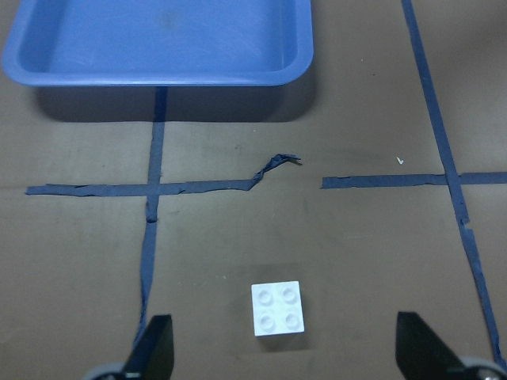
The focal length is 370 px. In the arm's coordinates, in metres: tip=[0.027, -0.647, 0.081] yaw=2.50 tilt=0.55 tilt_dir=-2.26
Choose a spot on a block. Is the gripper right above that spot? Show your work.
Block: at (275, 300)
Spot straight below the gripper: (273, 337)
Offset right in the image ≈ 0.002 m
Offset up in the image ≈ 0.021 m
Image right, in the arm's axes = (cos(yaw), sin(yaw)) = (cos(2.50), sin(2.50)) = (-0.801, 0.598)
Image up, in the arm's axes = (-sin(yaw), cos(yaw)) = (-0.598, -0.801)
Move = offset right × image right + offset up × image up = 0.002 × (-0.801, 0.598) + 0.021 × (-0.598, -0.801) = (-0.014, -0.016) m
Target = tip + move = (0.027, -0.647) + (-0.014, -0.016) = (0.013, -0.663) m
Length of the move = √((-0.014)² + (-0.016)²) = 0.021 m
Lined up (within 0.02 m)? 0.021 ≥ 0.02, so no
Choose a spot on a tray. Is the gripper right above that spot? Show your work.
Tray: at (64, 43)
Spot straight below the gripper: (273, 337)
Offset right in the image ≈ -0.185 m
Offset up in the image ≈ 0.260 m
Image right, in the arm's axes = (cos(yaw), sin(yaw)) = (cos(2.50), sin(2.50)) = (-0.801, 0.598)
Image up, in the arm's axes = (-sin(yaw), cos(yaw)) = (-0.598, -0.801)
Move = offset right × image right + offset up × image up = -0.185 × (-0.801, 0.598) + 0.260 × (-0.598, -0.801) = (-0.007, -0.319) m
Target = tip + move = (0.027, -0.647) + (-0.007, -0.319) = (0.020, -0.966) m
Length of the move = √((-0.007)² + (-0.319)²) = 0.319 m
Lined up (within 0.02 m)? 0.319 ≥ 0.02, so no
